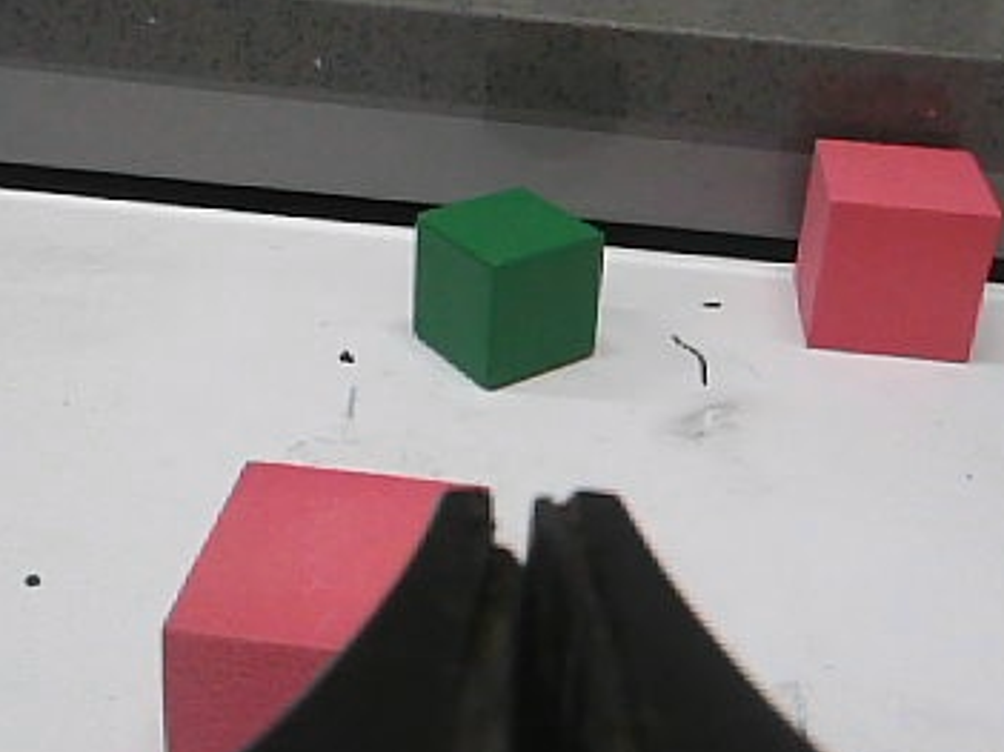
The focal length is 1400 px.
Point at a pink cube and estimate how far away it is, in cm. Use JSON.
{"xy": [899, 244], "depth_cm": 49.8}
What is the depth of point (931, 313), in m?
0.510
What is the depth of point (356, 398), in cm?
47.3
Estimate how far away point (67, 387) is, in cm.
46.9
